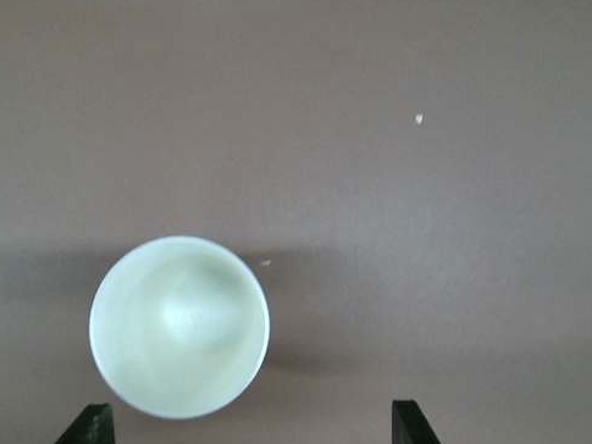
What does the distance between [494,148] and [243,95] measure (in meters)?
0.153

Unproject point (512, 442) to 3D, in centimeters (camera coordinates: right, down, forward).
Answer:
(12.4, 12.7, 26.8)

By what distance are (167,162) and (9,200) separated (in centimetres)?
9.9

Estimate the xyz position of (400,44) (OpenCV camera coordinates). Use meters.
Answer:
(0.063, -0.107, 0.289)

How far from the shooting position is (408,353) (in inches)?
10.72

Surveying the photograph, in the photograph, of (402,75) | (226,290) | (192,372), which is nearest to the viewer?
(192,372)

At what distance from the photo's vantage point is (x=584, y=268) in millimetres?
277

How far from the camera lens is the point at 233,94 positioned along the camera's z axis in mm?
286

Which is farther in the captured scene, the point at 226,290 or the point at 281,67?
the point at 281,67

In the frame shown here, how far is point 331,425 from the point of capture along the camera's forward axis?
0.268m

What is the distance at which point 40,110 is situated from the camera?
28.5cm

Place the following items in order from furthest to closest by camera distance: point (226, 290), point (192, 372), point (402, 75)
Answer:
point (402, 75)
point (226, 290)
point (192, 372)

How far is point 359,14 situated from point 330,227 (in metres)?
0.131

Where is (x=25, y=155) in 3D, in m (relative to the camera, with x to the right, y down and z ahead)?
(-0.165, -0.040, 0.282)

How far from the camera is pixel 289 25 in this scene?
290 millimetres

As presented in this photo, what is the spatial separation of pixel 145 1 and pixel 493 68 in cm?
21.5

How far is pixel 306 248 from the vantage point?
0.911 feet

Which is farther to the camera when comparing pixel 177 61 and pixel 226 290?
pixel 177 61

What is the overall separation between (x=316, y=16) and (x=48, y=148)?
0.181 meters

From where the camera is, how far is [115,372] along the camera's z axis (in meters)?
0.202

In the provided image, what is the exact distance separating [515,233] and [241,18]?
0.684ft

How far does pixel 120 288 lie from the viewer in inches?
8.40

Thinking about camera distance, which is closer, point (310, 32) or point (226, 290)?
point (226, 290)
